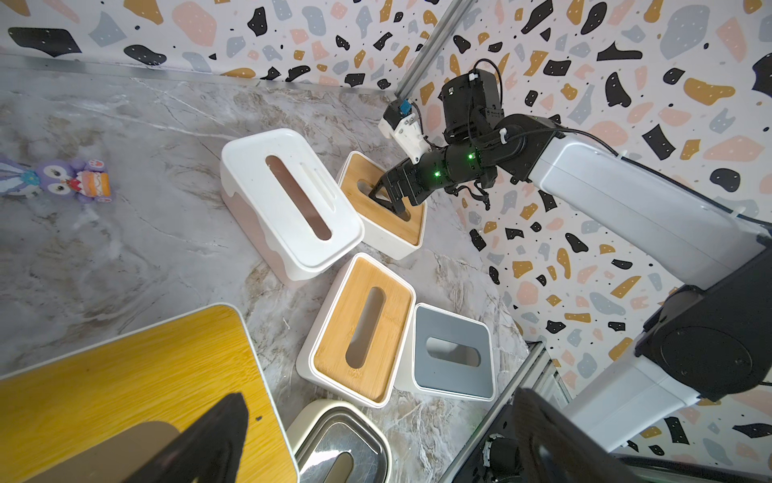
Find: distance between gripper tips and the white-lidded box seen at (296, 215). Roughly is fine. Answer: That's about 30 cm.
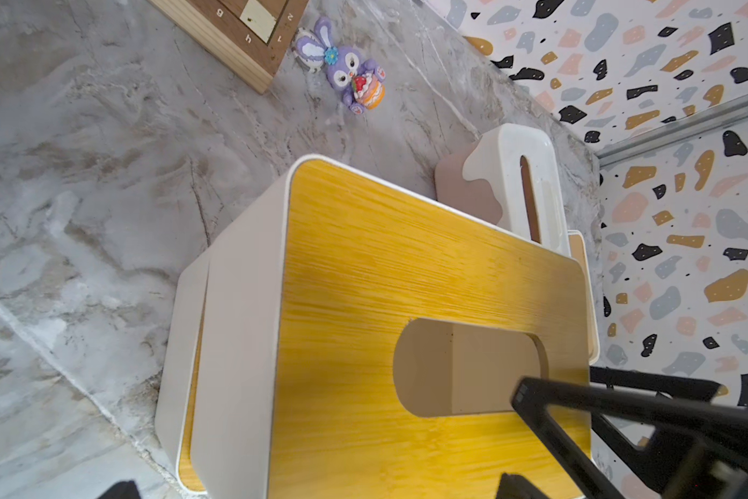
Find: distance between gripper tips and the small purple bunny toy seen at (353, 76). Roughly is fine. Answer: That's about 36 cm.
